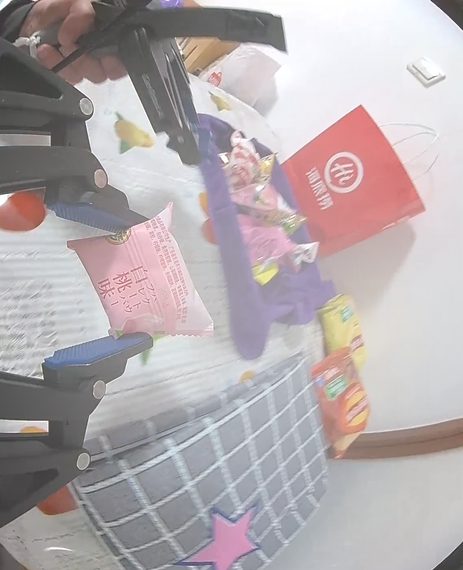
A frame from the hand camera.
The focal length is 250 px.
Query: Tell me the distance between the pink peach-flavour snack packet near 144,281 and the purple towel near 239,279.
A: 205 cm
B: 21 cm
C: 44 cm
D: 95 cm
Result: B
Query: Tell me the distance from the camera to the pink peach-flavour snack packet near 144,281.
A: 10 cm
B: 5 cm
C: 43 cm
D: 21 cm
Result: A
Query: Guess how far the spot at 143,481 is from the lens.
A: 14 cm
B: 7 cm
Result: A
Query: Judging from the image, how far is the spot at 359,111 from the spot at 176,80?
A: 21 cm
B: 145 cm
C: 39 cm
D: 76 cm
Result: C
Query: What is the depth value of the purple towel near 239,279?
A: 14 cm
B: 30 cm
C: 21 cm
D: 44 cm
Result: B
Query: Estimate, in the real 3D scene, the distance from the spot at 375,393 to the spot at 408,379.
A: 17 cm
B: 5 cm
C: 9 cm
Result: C
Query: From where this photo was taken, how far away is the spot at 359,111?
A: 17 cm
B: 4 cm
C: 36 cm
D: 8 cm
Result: C
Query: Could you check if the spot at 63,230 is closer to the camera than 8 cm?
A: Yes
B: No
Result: B
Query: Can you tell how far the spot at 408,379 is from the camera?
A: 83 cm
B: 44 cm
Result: B
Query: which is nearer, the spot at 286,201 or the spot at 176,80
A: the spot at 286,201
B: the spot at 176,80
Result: B
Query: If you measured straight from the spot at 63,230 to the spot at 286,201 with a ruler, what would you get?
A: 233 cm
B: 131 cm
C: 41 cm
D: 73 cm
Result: C
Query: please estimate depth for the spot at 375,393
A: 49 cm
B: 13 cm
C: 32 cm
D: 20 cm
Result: A
